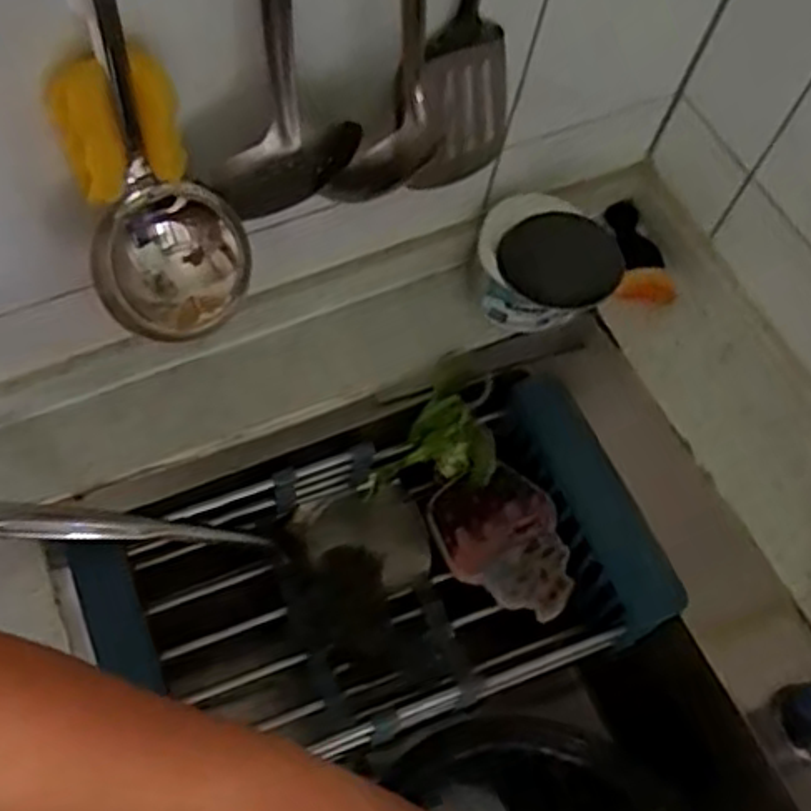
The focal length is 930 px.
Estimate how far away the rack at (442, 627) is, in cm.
66.5
